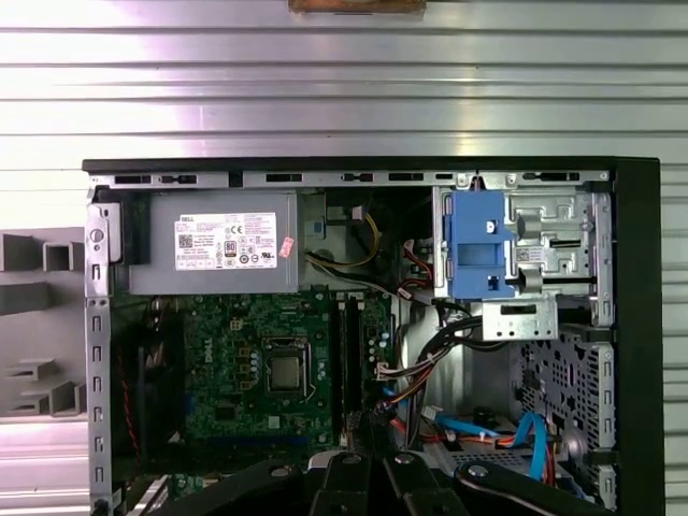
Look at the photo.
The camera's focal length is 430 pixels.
the point at (324, 392) distance to camera (mm):
470
camera depth of the point at (252, 421) (mm):
468
further back: the point at (280, 216) or the point at (334, 339):
point at (334, 339)
closer to camera (the point at (95, 446) vs the point at (218, 389)):
point at (95, 446)
the point at (334, 82) depth (mm):
489
